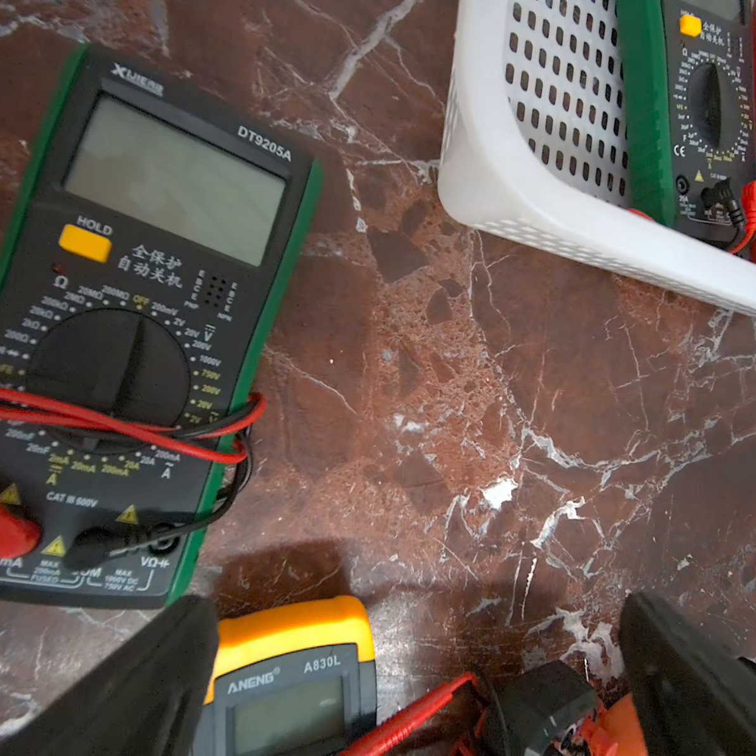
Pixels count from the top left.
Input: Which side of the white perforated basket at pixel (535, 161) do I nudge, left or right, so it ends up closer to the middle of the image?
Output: right
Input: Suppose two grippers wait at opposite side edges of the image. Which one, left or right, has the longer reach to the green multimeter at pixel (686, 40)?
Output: left
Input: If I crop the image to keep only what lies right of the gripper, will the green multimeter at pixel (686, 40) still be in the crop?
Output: yes
